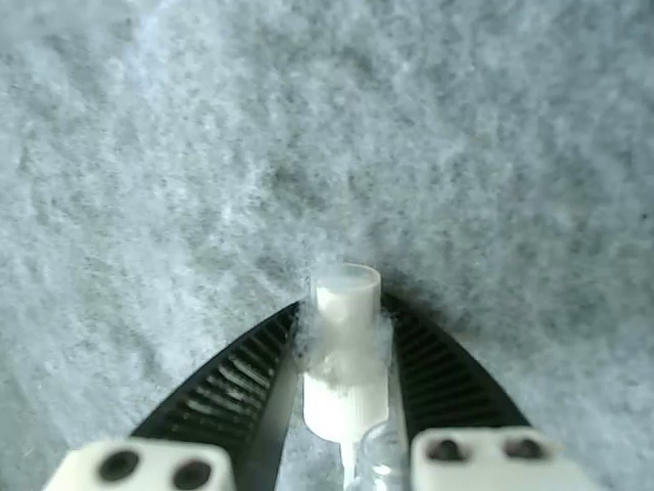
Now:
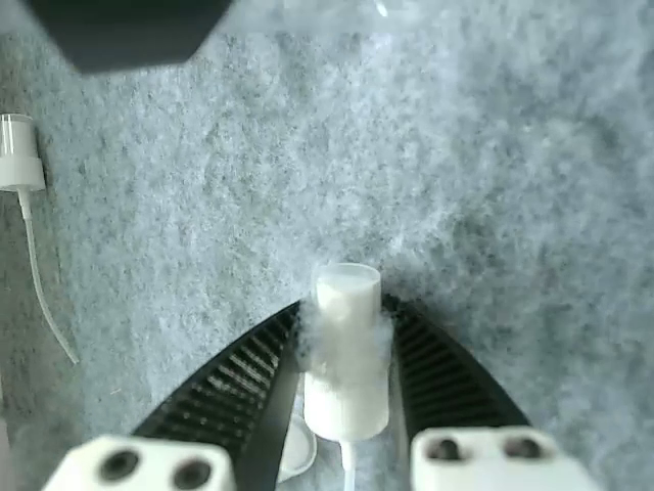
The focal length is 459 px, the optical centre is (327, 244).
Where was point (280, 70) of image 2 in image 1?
[61, 73]
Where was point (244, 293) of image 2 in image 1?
[114, 307]
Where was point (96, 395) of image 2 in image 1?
[13, 460]
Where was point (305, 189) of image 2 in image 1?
[131, 187]
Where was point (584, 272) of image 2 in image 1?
[387, 187]
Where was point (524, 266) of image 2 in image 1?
[342, 197]
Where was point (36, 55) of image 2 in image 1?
out of view
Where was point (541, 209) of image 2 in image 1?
[337, 142]
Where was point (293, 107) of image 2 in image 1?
[89, 108]
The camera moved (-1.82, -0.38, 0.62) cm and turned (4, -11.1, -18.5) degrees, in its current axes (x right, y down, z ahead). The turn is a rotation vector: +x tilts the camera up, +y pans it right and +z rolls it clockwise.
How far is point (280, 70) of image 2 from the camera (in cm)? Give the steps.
Same point in image 1: (61, 73)
Lens distortion: small
Corrected for the turn = (61, 73) rotated by (-4, 11.1, 18.5) degrees = (227, 65)
Disparity in x = 227 - 280 = -53 px
Pixels from centre = 227 - 327 = -100 px
Depth = (focal length * move right - pixels from centre * move ahead) / disparity = (459 * (-1.82) - (-100) * 0.62) / (-53) = (-835.38 - (-62)) / (-53) = -773.38 / (-53) = 14.6 cm
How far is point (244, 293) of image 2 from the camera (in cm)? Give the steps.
Same point in image 1: (114, 307)
Lens distortion: small
Corrected for the turn = (114, 307) rotated by (-4, 11.1, 18.5) degrees = (199, 281)
Disparity in x = 199 - 244 = -45 px
Pixels from centre = 199 - 327 = -128 px
Depth = (focal length * move right - pixels from centre * move ahead) / disparity = (459 * (-1.82) - (-128) * 0.62) / (-45) = (-835.38 - (-79.36)) / (-45) = -756.02 / (-45) = 16.8 cm
